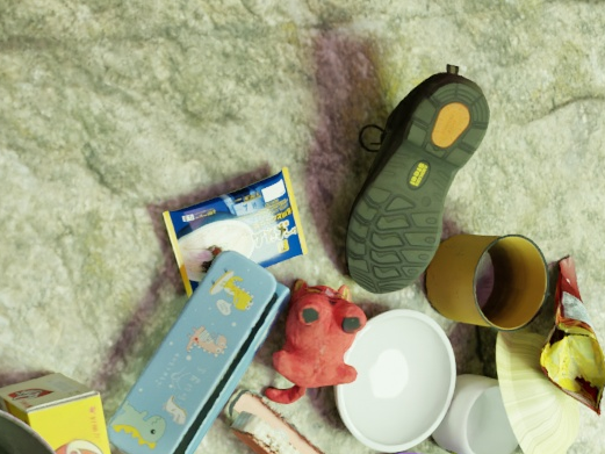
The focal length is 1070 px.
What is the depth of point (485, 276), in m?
1.097
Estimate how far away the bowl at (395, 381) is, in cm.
111.6
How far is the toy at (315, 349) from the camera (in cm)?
104.8
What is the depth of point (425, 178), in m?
1.016
